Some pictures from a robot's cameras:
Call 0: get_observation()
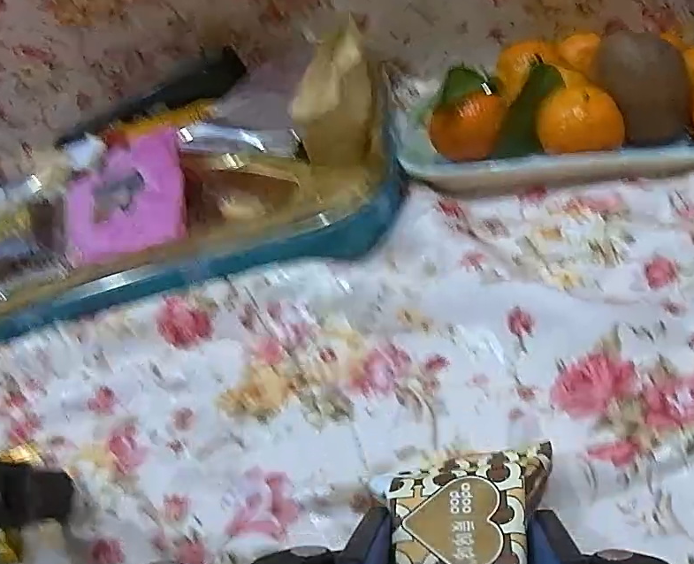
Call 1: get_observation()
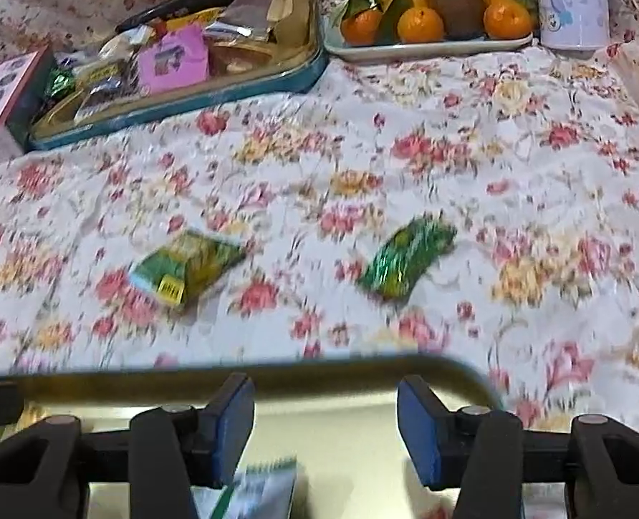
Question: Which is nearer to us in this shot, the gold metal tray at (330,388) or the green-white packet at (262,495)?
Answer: The green-white packet.

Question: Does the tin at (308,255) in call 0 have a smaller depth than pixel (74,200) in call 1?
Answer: Yes.

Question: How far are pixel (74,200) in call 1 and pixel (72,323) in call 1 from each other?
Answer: Around 5.3in.

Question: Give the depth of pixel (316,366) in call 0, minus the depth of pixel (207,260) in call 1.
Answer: -3.0in.

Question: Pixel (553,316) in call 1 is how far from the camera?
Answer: Around 10.0in.

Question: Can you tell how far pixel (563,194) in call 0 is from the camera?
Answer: Around 11.1in.

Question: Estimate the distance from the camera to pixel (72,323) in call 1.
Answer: Around 12.9in.

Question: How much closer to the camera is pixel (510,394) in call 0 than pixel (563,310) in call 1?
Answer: 2.0in.

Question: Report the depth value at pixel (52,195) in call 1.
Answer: Around 17.1in.

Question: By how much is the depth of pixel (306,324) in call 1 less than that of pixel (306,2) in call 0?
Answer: 4.1in.

